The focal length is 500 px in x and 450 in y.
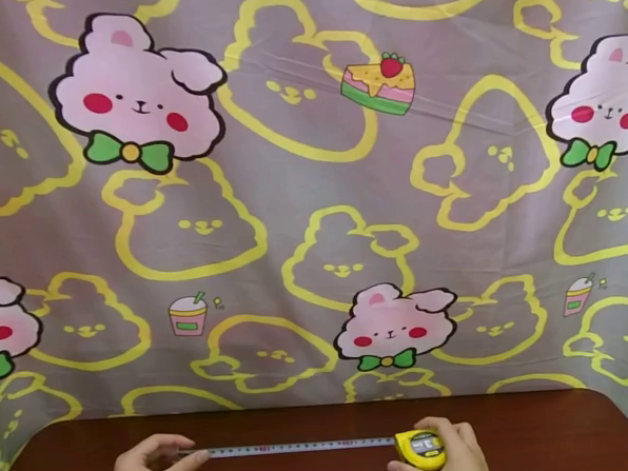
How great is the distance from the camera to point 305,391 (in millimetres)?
833

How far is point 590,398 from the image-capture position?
85.9 centimetres

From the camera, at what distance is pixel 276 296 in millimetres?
740

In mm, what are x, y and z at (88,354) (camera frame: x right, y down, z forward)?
(-348, 207, 788)

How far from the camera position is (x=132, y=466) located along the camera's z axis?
1.776 ft

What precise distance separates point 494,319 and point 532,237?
0.525 ft

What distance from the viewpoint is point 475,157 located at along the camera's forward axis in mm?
652

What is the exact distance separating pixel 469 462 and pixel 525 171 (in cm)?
43.2

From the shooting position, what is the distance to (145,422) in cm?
86.3

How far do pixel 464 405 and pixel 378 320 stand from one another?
26.3 centimetres

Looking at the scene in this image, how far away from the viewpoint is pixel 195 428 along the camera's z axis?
84.6 cm

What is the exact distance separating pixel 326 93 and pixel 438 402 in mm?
608

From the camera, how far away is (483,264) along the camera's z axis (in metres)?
0.707

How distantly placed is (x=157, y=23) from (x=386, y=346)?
576 millimetres

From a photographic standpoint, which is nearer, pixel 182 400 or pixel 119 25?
pixel 119 25

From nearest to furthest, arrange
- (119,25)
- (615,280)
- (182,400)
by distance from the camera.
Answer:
(119,25) < (615,280) < (182,400)

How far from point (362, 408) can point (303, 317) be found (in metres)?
0.247

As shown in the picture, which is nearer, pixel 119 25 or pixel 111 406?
pixel 119 25

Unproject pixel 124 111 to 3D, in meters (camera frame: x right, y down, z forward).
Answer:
(-0.224, -0.162, 0.634)

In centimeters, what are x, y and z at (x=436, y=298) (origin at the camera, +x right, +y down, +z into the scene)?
(18.8, 10.7, 74.0)

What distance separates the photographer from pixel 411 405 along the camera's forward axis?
33.31 inches

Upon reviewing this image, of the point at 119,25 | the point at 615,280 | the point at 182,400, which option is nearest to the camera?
the point at 119,25
